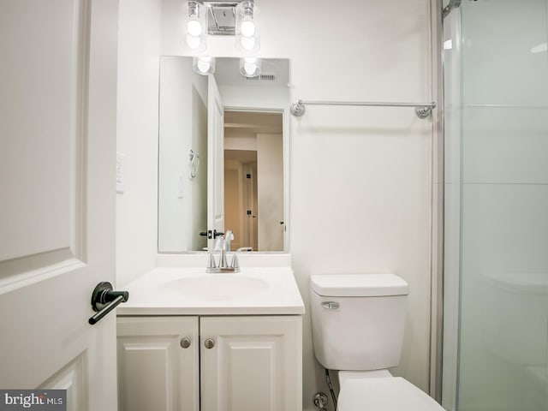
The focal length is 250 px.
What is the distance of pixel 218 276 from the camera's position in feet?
3.74

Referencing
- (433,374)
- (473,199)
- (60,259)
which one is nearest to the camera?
(60,259)

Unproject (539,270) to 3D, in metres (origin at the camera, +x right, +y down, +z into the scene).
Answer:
(0.87, 0.21, 0.83)

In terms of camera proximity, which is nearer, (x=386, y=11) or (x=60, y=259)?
(x=60, y=259)

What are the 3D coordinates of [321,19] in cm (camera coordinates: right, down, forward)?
(24, -96, 130)

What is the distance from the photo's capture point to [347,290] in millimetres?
1116

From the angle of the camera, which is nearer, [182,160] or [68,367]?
[68,367]

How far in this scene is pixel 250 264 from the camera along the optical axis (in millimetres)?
1278

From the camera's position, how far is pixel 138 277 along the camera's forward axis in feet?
3.55

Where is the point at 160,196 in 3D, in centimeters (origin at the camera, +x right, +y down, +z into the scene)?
(-56, -4, 126)

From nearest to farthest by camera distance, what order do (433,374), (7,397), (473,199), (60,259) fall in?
(7,397)
(60,259)
(473,199)
(433,374)

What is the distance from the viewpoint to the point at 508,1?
0.94 m

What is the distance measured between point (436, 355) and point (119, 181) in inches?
66.4

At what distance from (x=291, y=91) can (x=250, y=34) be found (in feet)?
1.03

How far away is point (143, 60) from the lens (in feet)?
3.64

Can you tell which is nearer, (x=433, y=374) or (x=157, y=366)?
(x=157, y=366)

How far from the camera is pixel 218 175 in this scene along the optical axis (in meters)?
1.30

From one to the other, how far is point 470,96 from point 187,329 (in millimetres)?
1453

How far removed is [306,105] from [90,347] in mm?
1241

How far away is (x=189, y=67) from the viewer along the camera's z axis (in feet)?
4.23

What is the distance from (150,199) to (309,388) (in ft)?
4.03

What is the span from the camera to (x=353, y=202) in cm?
132

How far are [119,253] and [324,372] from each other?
1.13 metres
